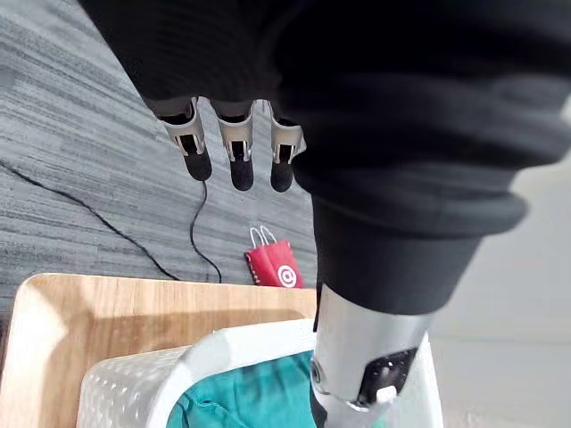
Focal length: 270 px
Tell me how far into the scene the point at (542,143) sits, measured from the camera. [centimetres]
5.1 cm
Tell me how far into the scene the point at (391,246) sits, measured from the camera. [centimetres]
6.1 cm
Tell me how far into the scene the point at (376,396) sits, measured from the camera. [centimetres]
7.9 cm
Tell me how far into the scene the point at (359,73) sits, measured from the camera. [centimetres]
5.0 cm
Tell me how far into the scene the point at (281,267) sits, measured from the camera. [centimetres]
92.9 cm
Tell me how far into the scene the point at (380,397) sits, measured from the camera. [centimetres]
7.9 cm
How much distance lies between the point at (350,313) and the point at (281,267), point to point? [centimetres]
87.0 cm
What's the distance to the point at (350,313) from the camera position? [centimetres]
7.0 cm
